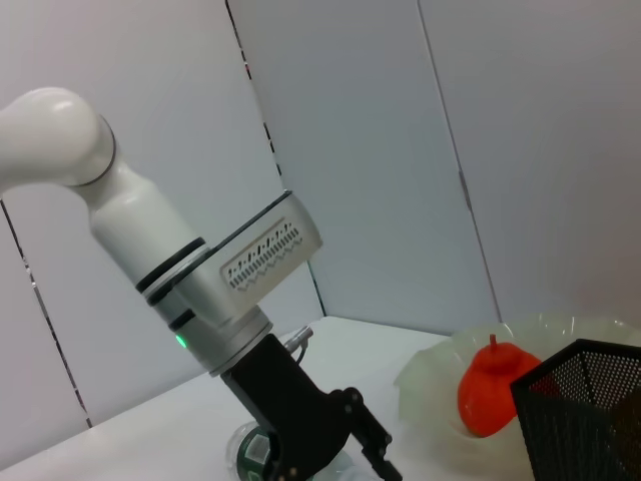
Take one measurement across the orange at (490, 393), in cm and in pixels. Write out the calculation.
Actual size ≈ 8.5 cm
Opposite edges: (469, 431), (516, 347)
Size in the image = √((516 − 469)² + (431 − 347)²) = 96 px
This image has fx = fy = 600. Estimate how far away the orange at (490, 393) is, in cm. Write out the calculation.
Distance = focal length × actual size / size in the image = 600 × 8.5 / 96 = 53.1 cm
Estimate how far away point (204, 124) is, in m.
0.941
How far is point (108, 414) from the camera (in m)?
0.888
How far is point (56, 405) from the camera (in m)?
0.853
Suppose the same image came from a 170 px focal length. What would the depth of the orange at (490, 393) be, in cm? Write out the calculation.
Distance = focal length × actual size / size in the image = 170 × 8.5 / 96 = 15.1 cm
